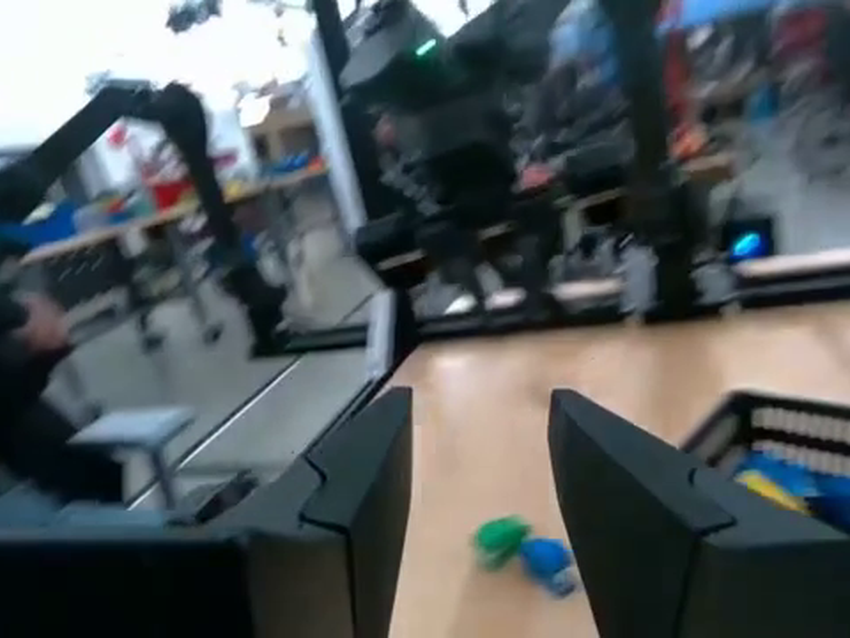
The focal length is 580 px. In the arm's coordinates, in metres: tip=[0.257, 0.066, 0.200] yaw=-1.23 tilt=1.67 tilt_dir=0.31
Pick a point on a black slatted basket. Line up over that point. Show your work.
Black slatted basket: at (847, 442)
Spot straight below the gripper: below the picture
Gap right in the picture ~ 0.217 m
Gap up in the picture ~ 0.225 m
Picture right, in the arm's axes = (cos(yaw), sin(yaw)) = (cos(-1.23), sin(-1.23)) = (0.334, -0.942)
Picture up, in the arm's axes = (-sin(yaw), cos(yaw)) = (0.942, 0.334)
Move = gap right * picture right + gap up * picture up = 0.217 * (0.334, -0.942) + 0.225 * (0.942, 0.334) = (0.284, -0.129) m
Goal = tip + move = (0.257, 0.066) + (0.284, -0.129) = (0.541, -0.063) m
Distance to move = sqrt(0.284**2 + (-0.129)**2) = 0.312 m
Lined up before moving (within 0.02 m)? 0.312 >= 0.02, so no
